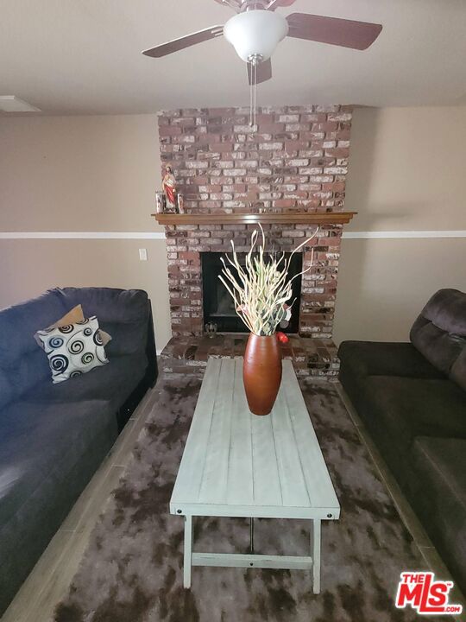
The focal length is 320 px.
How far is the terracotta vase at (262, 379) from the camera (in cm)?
153.4
